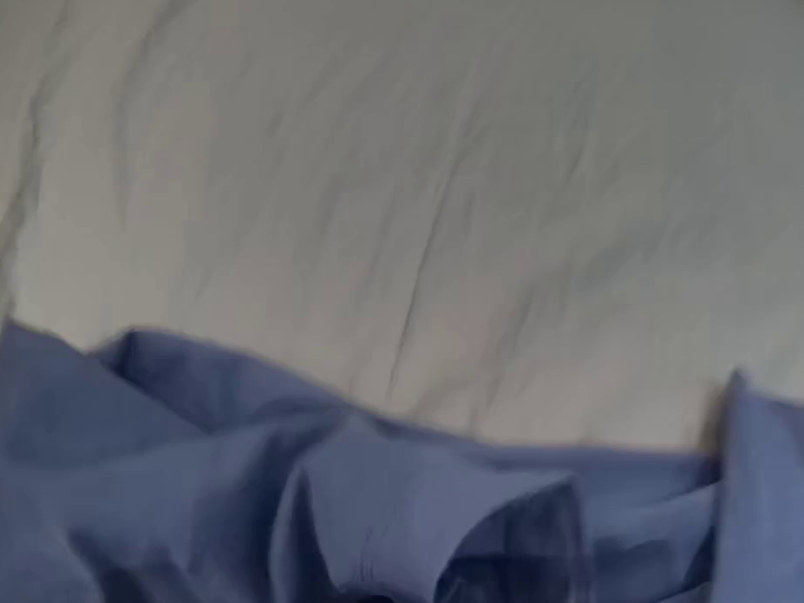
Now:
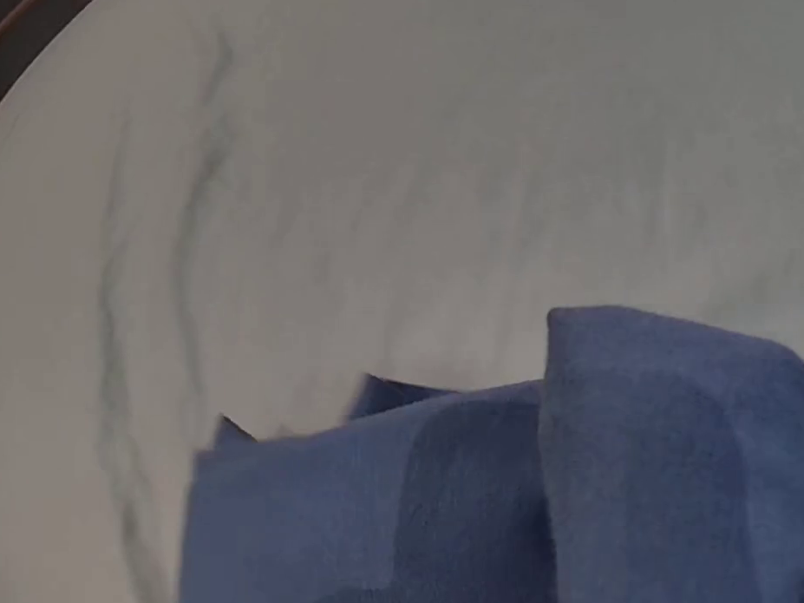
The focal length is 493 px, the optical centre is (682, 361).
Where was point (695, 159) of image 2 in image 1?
[613, 113]
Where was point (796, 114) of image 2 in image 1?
[703, 104]
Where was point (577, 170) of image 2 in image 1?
[512, 92]
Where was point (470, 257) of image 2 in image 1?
[406, 136]
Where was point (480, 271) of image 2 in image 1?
[413, 150]
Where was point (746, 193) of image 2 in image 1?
[650, 153]
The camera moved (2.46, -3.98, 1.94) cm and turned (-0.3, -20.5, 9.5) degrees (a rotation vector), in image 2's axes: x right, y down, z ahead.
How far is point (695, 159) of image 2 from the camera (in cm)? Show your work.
Match in image 1: (613, 113)
Lens distortion: too large to triangulate
Depth: about 25.1 cm
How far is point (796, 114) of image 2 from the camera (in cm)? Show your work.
Match in image 1: (703, 104)
Lens distortion: too large to triangulate
Depth: about 29.7 cm
